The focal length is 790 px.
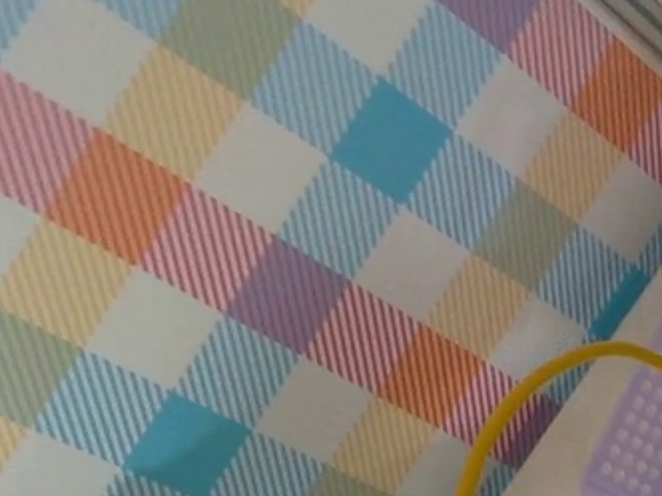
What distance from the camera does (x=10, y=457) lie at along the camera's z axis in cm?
74.0

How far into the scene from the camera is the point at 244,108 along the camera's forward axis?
2.301ft

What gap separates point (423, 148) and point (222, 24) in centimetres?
21.1

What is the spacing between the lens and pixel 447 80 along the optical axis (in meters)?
0.730

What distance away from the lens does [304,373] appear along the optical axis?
0.774 metres

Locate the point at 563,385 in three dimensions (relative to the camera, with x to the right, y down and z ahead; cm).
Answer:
(25.6, 15.2, 83.9)

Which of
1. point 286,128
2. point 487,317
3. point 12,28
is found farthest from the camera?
point 487,317

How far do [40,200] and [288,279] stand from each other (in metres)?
0.219

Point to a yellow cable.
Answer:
(613, 349)

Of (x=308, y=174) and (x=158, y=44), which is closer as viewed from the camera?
(x=158, y=44)

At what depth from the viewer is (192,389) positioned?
75.6cm

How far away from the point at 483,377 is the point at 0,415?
45.6 cm

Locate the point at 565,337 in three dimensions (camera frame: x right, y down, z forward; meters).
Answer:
(0.255, 0.098, 0.828)

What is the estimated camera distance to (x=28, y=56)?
661 millimetres

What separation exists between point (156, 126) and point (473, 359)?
0.386m

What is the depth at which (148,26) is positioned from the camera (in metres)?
0.671

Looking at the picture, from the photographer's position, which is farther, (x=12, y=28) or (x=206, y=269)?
(x=206, y=269)

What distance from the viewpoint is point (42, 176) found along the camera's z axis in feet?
2.249
